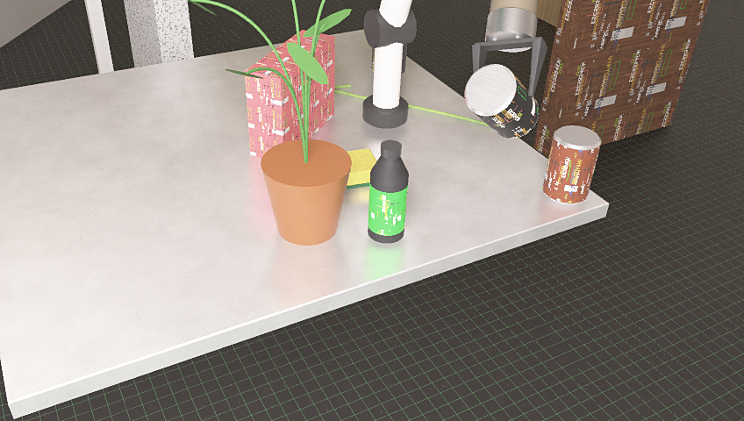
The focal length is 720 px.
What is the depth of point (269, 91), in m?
1.170
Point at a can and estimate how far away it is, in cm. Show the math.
Pixel: (501, 101)
Endpoints: (483, 120), (520, 83)
Apparent size = sqrt((520 - 483)**2 + (120 - 83)**2) = 52 px
Physical size ~ 6.9 cm
Depth = focal length * physical size / apparent size = 720 * 6.9 / 52 = 95.5 cm
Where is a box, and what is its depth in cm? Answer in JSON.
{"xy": [277, 100], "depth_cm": 117.3}
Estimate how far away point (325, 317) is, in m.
2.276
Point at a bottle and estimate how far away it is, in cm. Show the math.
Pixel: (388, 195)
Endpoints: (370, 190), (406, 193)
Apparent size = sqrt((406 - 370)**2 + (193 - 190)**2) = 36 px
Physical size ~ 5.3 cm
Depth = focal length * physical size / apparent size = 720 * 5.3 / 36 = 106.0 cm
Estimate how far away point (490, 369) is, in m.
2.123
